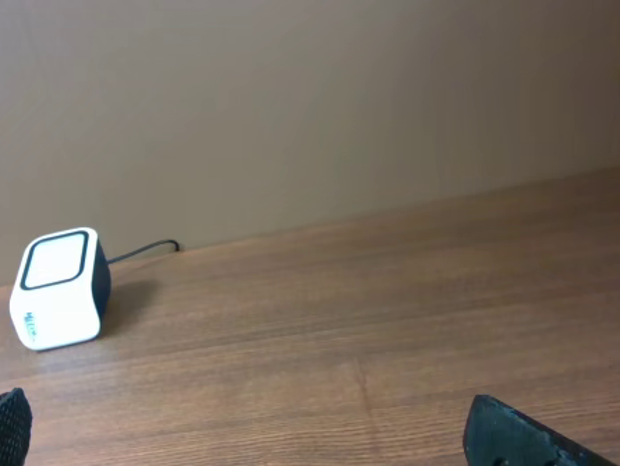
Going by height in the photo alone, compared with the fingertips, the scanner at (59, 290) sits higher.
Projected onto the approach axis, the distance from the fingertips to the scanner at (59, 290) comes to 32.9 centimetres.
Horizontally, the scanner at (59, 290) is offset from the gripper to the left.
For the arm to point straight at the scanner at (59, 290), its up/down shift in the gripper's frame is 15.9 centimetres down.
